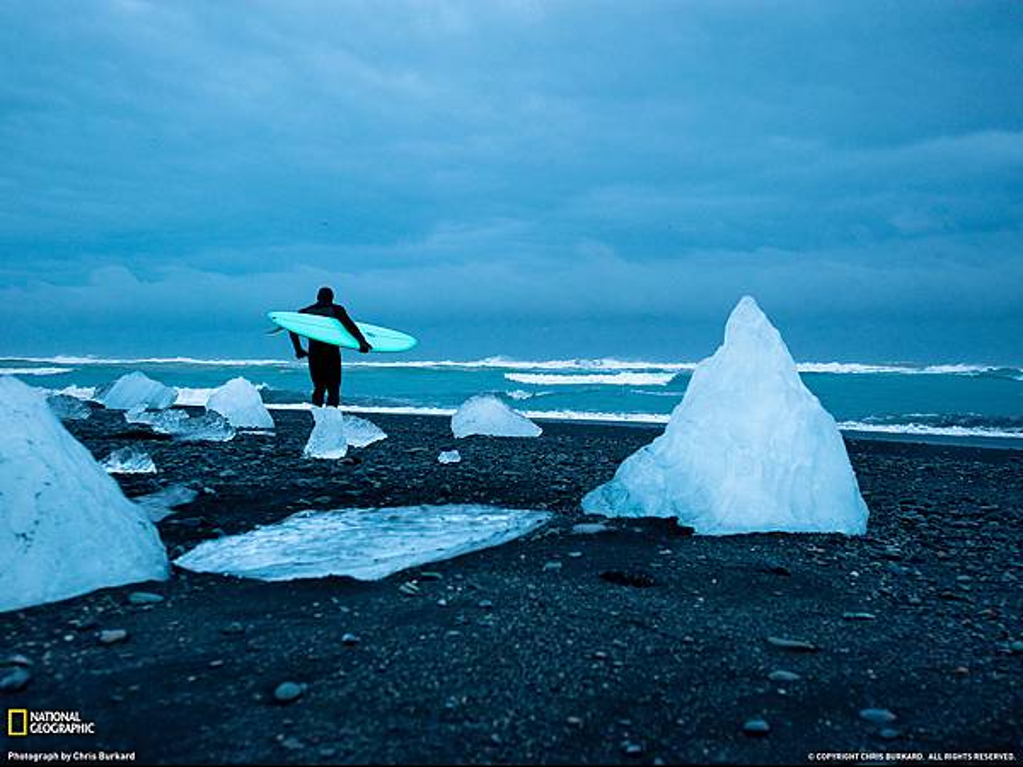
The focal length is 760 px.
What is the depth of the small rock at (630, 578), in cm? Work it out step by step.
Edge pixels: (598, 576), (655, 581)
Actual size ≈ 33.1 cm
Size in pixels = √((655 - 598)² + (581 - 576)²) = 57 px
Distance from the camera = focal length × actual size / size in pixels = 760 × 33.1 / 57 = 441.3 cm
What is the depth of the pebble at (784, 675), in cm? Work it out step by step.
Edge pixels: (767, 675), (800, 678)
Actual size ≈ 13.7 cm
Size in pixels = √((800 - 767)² + (678 - 675)²) = 33 px
Distance from the camera = focal length × actual size / size in pixels = 760 × 13.7 / 33 = 315.5 cm
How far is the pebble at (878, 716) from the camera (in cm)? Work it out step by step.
Edge pixels: (858, 714), (896, 718)
Actual size ≈ 14.4 cm
Size in pixels = √((896 - 858)² + (718 - 714)²) = 38 px
Distance from the camera = focal length × actual size / size in pixels = 760 × 14.4 / 38 = 288.0 cm
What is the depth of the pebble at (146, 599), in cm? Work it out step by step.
Edge pixels: (128, 598), (163, 598)
Actual size ≈ 18.4 cm
Size in pixels = 163 - 128 = 35 px
Distance from the camera = focal length × actual size / size in pixels = 760 × 18.4 / 35 = 399.5 cm
